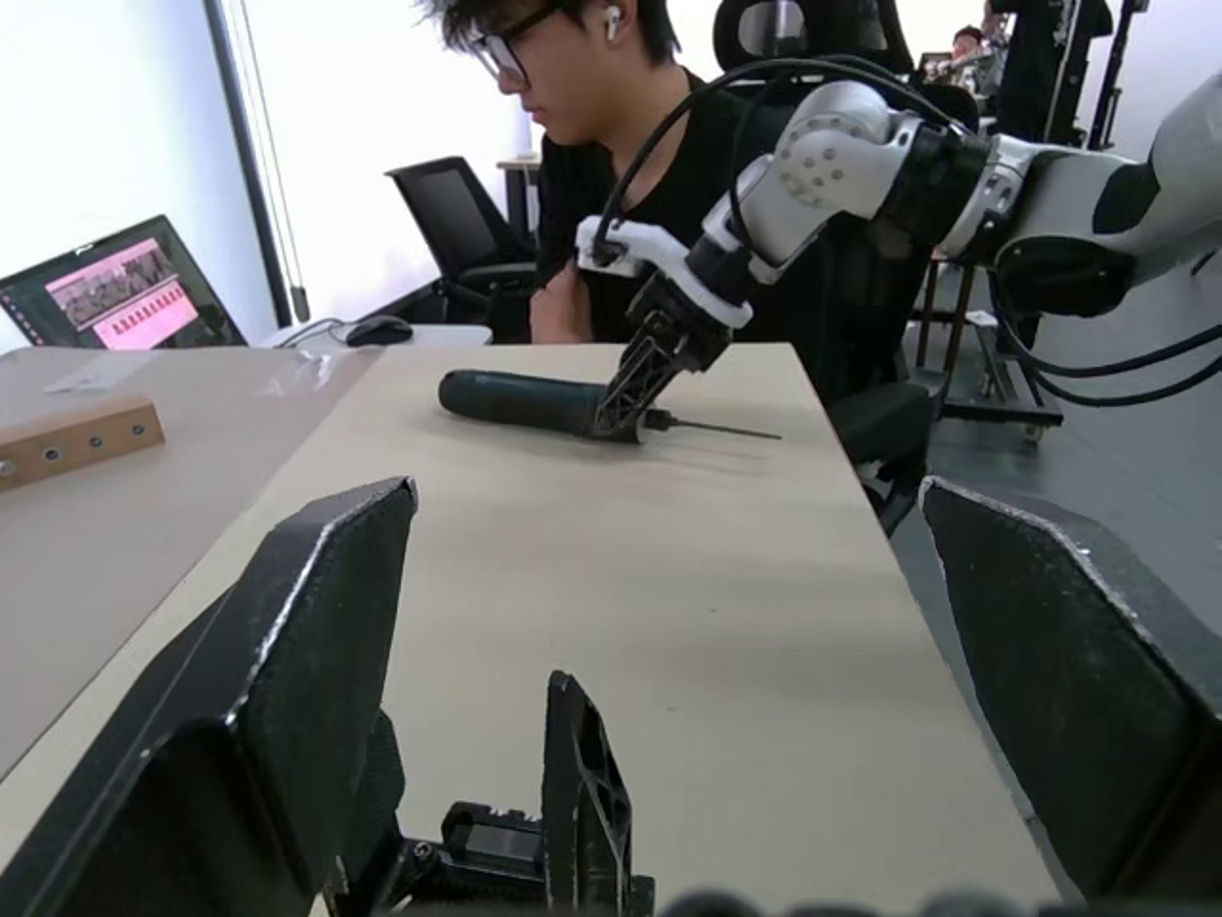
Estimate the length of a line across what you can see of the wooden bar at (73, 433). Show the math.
True size ≈ 4.0 cm
Edge pixels: (67, 410), (83, 467)
Size in the image = sqrt((83 - 67)^2 + (467 - 410)^2) = 59 px
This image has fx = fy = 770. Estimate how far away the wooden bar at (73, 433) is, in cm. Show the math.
Depth = focal length * true size / size in the image = 770 * 4.0 / 59 = 52.2 cm
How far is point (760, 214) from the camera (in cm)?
43.8
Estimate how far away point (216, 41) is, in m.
1.382
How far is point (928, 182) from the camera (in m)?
0.388
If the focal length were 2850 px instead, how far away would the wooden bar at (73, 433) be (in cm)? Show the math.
Depth = focal length * true size / size in the image = 2850 * 4.0 / 59 = 193.2 cm
